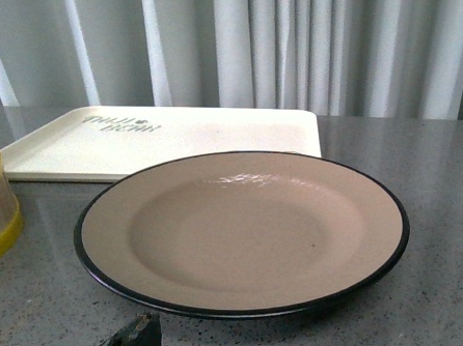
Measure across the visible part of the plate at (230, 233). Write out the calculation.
Actual size: about 20.9 cm
Edge pixels: (75, 240), (408, 229)
Size in pixels = sqrt((408 - 75)^2 + (240 - 229)^2) = 333 px
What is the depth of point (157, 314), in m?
0.263
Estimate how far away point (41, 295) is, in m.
0.283
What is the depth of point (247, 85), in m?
0.680
